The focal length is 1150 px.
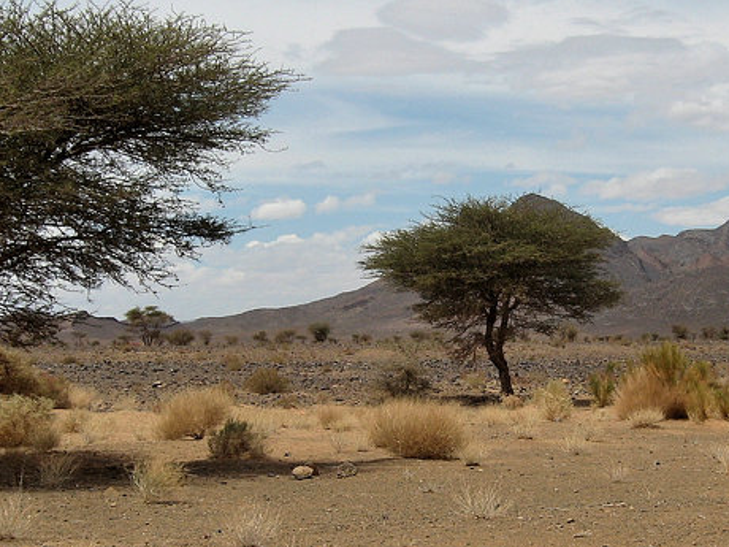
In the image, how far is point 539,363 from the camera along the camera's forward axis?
4356cm

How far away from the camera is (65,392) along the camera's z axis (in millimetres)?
25872

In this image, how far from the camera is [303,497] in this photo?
43.0ft

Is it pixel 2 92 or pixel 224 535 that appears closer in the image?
pixel 224 535

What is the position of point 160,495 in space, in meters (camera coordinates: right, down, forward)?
(-2.20, 2.44, 12.83)

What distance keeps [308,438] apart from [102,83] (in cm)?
757

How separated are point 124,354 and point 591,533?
43476mm

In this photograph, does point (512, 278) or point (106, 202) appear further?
point (512, 278)

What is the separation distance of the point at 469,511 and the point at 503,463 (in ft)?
15.2

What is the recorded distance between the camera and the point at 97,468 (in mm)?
15487

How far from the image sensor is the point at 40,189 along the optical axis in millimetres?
14389

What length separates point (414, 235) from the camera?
3145 centimetres

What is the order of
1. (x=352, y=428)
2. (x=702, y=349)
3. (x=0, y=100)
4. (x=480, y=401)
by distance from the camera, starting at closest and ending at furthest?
(x=0, y=100) → (x=352, y=428) → (x=480, y=401) → (x=702, y=349)

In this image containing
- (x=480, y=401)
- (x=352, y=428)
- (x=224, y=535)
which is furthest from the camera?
(x=480, y=401)

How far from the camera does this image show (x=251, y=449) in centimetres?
1685

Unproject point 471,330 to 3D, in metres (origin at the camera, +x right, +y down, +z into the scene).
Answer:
(3.19, 1.70, 33.80)

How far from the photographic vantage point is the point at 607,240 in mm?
31433

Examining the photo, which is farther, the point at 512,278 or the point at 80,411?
the point at 512,278

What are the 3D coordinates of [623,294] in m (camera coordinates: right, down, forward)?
(7.59, 0.60, 32.95)

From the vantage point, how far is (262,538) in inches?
396

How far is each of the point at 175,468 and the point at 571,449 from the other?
249 inches

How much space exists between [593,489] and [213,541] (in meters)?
5.03

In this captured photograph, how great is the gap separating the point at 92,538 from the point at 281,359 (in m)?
36.4
